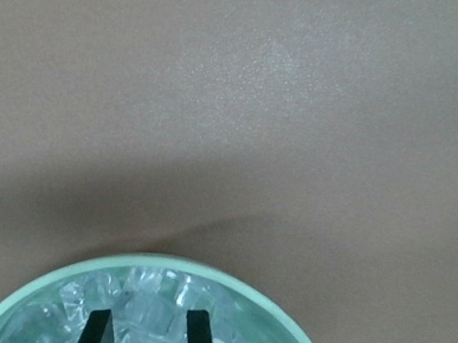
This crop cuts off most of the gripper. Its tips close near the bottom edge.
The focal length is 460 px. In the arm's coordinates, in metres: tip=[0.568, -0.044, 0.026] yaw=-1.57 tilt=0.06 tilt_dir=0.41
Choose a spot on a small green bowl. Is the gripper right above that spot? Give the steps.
Small green bowl: at (272, 334)
Where the gripper would land: (152, 320)
Error right in the picture ≈ 0.046 m
Error up in the picture ≈ -0.002 m
Picture right, in the arm's axes = (cos(yaw), sin(yaw)) = (cos(-1.57), sin(-1.57)) = (0.001, -1.000)
Picture up, in the arm's axes = (-sin(yaw), cos(yaw)) = (1.000, 0.001)
Move = error right × picture right + error up × picture up = 0.046 × (0.001, -1.000) + (-0.002) × (1.000, 0.001) = (-0.002, -0.046) m
Target = tip + move = (0.568, -0.044) + (-0.002, -0.046) = (0.566, -0.090) m
Length of the move = √((-0.002)² + (-0.046)²) = 0.046 m
Lined up (within 0.02 m)? 0.046 ≥ 0.02, so no
